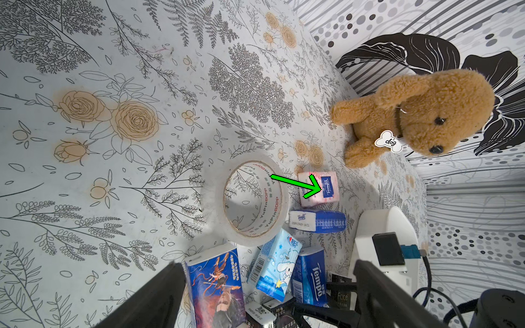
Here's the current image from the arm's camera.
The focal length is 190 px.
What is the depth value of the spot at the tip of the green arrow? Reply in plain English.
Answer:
The estimated depth of the spot at the tip of the green arrow from the camera is 29.6 centimetres.
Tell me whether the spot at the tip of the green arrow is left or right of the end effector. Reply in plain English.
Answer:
With respect to the fingers, the spot at the tip of the green arrow is located on the right.
